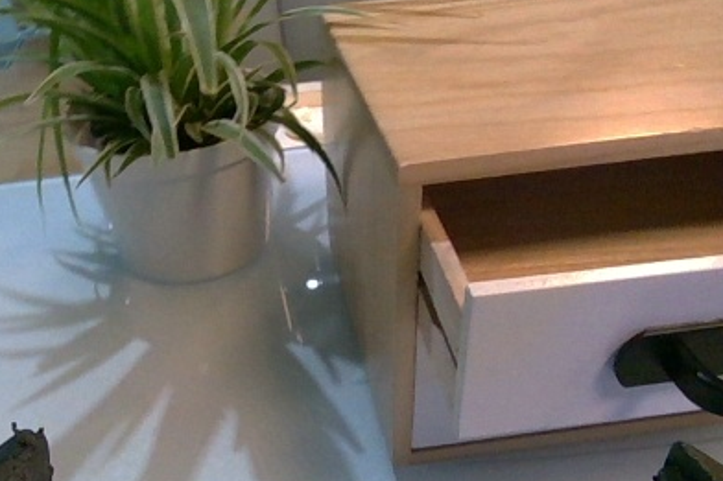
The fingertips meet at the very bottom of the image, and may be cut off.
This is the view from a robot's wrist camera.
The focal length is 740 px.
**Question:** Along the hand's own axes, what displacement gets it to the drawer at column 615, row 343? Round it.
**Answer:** Measured from the fingertips in the tool frame, the drawer at column 615, row 343 lies 12 cm to the right, 9 cm down and 17 cm forward.

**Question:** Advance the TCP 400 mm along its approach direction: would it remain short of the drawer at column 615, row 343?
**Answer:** No.

